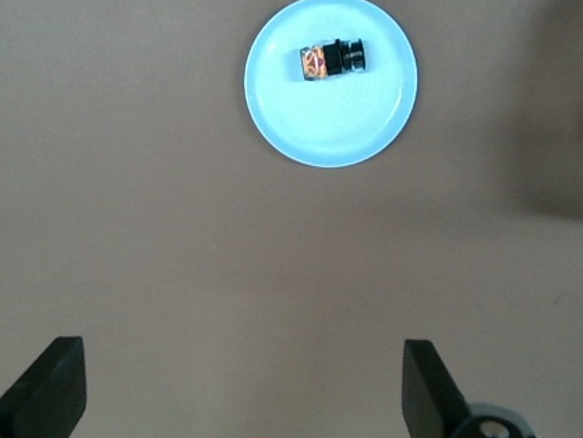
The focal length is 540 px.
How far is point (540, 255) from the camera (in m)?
0.624
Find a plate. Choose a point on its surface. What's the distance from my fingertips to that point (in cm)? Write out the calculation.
Where the fingertips would meet: pixel (243, 369), depth ≈ 16.4 cm
Plate: pixel (332, 124), depth ≈ 59.9 cm
Forward = object depth − fingertip depth = 59.9 − 16.4 = 43.5 cm
Right of the fingertips ≈ 7.1 cm
Down from the fingertips ≈ -10.7 cm
Total distance = √(forward² + right² + down²) = √(43.5² + 7.1² + (-10.7)²) = 45.4 cm
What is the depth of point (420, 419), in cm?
13.2
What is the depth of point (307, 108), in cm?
59.7
